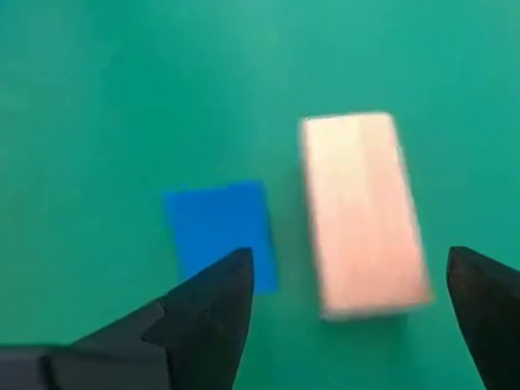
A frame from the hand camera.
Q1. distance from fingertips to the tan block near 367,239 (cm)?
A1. approx. 0.9 centimetres

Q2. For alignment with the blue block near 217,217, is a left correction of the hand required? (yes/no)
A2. yes

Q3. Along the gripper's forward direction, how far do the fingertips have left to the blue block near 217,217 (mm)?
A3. approx. 15 millimetres

